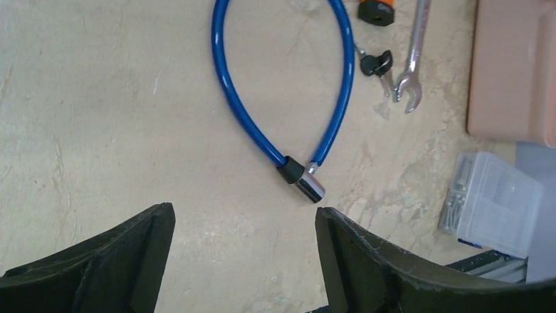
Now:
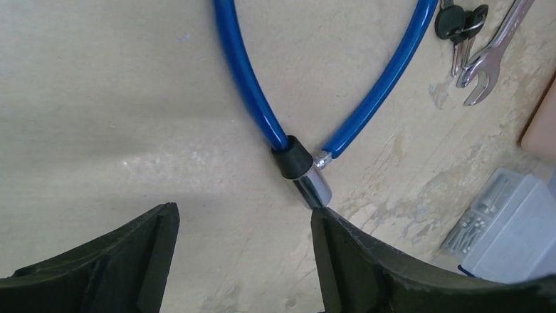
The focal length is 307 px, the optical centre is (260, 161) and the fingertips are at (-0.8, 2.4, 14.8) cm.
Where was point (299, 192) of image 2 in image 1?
[302, 192]
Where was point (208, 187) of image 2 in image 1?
[241, 200]
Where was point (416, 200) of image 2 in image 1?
[398, 190]
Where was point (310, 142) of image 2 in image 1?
[301, 158]
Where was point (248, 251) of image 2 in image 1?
[279, 245]
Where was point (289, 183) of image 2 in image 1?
[294, 188]
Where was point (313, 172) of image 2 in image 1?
[306, 176]
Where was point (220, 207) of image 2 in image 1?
[252, 214]
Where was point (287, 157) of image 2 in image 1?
[285, 169]
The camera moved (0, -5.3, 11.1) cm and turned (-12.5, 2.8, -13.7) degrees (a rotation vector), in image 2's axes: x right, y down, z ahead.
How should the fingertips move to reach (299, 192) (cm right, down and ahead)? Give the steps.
Match in image 1: (302, 192)
Lens distortion: small
Without the rotation = (302, 192) rotated by (12.5, -2.8, 13.7) degrees = (286, 133)
Disparity in y = 133 − 192 = -59 px
Pixels from centre = 133 − 161 = -28 px
Depth = (focal length × move down − pixels from centre × move ahead) ÷ disparity = (307 × (-5.3) − (-28) × 11.1) ÷ (-59) = (-1627.1 − (-310.8)) ÷ (-59) = -1316.3 ÷ (-59) = 22.3 cm
Right of the camera = (x − centre x) × depth ÷ focal length = (299 − 260) × 22.3 ÷ 307 = 2.8 cm
Down from the camera = (y − centre y) × depth ÷ focal length = (192 − 161) × 22.3 ÷ 307 = 2.3 cm
From the fingertips = (right, down, depth) − fingertips = (2.8, 2.3, 22.3) − (-0.8, 2.4, 14.8) = (3.6, -0.1, 7.5) cm
If I closed now, would that point be between the fingertips? no
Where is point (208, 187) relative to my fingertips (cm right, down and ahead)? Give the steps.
Match in image 1: (241, 200)
Lens distortion: small
Without the rotation = (241, 200) rotated by (12.5, -2.8, 13.7) degrees = (225, 126)
Disparity in y = 126 − 187 = -61 px
Pixels from centre = 126 − 161 = -35 px
Depth = (focal length × move down − pixels from centre × move ahead) ÷ disparity = (307 × (-5.3) − (-35) × 11.1) ÷ (-61) = (-1627.1 − (-388.5)) ÷ (-61) = -1238.6 ÷ (-61) = 20.3 cm
Right of the camera = (x − centre x) × depth ÷ focal length = (208 − 260) × 20.3 ÷ 307 = -3.4 cm
Down from the camera = (y − centre y) × depth ÷ focal length = (187 − 161) × 20.3 ÷ 307 = 1.7 cm
From the fingertips = (right, down, depth) − fingertips = (-3.4, 1.7, 20.3) − (-0.8, 2.4, 14.8) = (-2.6, -0.7, 5.5) cm
If I closed now, would that point be between the fingertips? no
